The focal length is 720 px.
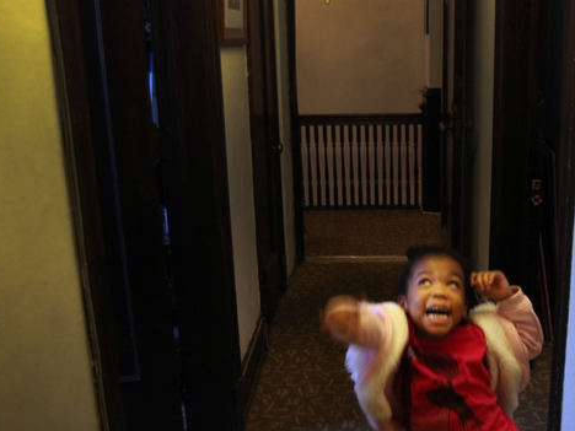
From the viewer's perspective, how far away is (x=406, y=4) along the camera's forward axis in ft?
19.1

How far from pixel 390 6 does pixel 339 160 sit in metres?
1.32

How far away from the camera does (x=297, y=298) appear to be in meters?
4.00

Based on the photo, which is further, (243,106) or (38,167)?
(243,106)

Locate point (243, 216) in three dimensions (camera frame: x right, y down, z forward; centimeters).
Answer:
(-17, 0, 299)

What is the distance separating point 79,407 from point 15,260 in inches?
13.9

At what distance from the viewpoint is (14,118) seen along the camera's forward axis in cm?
121

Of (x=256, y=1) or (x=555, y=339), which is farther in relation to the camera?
(x=256, y=1)

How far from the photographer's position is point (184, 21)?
2303mm

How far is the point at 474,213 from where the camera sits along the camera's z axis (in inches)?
136

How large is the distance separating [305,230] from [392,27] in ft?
6.20

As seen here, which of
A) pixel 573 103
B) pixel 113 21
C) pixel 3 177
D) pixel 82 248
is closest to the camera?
pixel 3 177

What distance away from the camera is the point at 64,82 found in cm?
135

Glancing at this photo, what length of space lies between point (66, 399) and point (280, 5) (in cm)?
305

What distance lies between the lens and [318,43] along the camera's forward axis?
5991 mm

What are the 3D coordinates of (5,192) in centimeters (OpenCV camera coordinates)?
(-43, -4, 119)

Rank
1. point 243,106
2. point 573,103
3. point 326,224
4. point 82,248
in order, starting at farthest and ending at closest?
1. point 326,224
2. point 243,106
3. point 573,103
4. point 82,248

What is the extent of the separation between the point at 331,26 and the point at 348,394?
3.82 m

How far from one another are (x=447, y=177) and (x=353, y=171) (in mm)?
2076

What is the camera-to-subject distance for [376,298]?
3872 mm

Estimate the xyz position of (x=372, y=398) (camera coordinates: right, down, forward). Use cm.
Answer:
(18, 38, 149)

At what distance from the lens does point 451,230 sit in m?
3.76

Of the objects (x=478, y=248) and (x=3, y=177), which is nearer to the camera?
(x=3, y=177)
